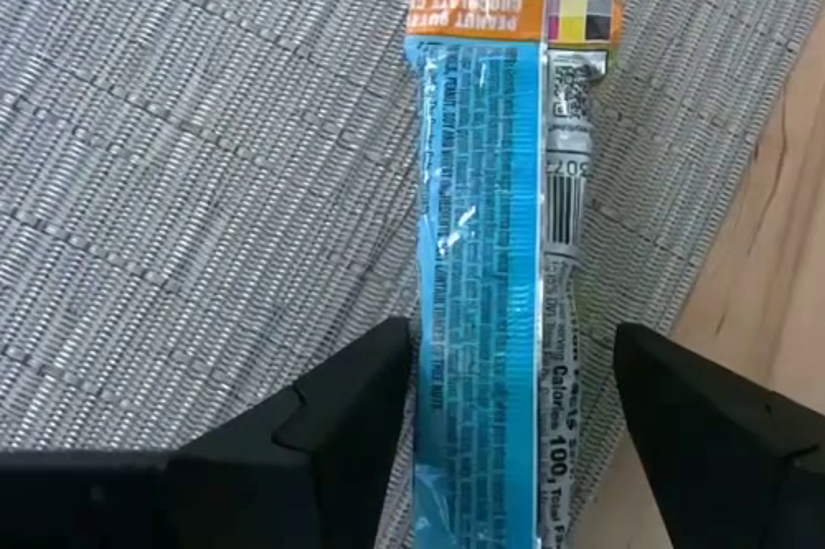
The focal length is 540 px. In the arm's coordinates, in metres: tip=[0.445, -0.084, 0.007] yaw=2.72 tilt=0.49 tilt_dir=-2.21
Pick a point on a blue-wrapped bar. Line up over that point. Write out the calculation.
Blue-wrapped bar: at (477, 286)
Spot straight below the gripper: (521, 350)
Error right in the picture ≈ -0.010 m
Error up in the picture ≈ 0.012 m
Picture right, in the arm's axes = (cos(yaw), sin(yaw)) = (cos(2.72), sin(2.72)) = (-0.912, 0.409)
Picture up, in the arm's axes = (-sin(yaw), cos(yaw)) = (-0.409, -0.912)
Move = error right × picture right + error up × picture up = -0.010 × (-0.912, 0.409) + 0.012 × (-0.409, -0.912) = (0.004, -0.015) m
Goal = tip + move = (0.445, -0.084) + (0.004, -0.015) = (0.449, -0.099) m
Length of the move = √(0.004² + (-0.015)²) = 0.016 m
Already lined up (within 0.02 m)? 0.016 < 0.02, so yes
